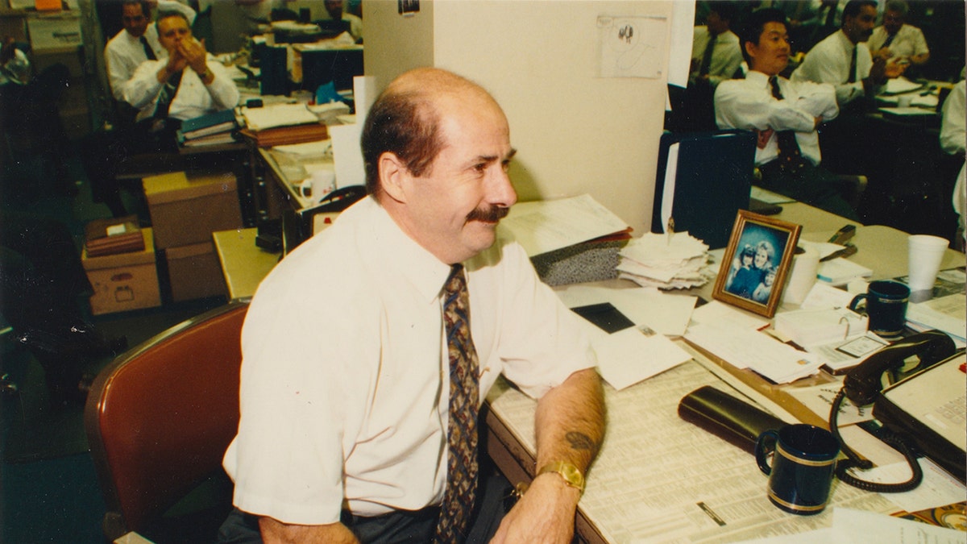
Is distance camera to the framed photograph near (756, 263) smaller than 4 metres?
yes
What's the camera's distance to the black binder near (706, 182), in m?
1.75
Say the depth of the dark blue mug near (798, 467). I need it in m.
0.99
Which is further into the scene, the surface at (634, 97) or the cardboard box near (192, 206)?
cardboard box near (192, 206)
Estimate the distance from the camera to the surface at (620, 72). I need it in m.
1.65
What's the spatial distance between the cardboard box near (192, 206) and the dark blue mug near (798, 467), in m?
2.29
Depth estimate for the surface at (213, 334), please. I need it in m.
1.19
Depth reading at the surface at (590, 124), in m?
1.67
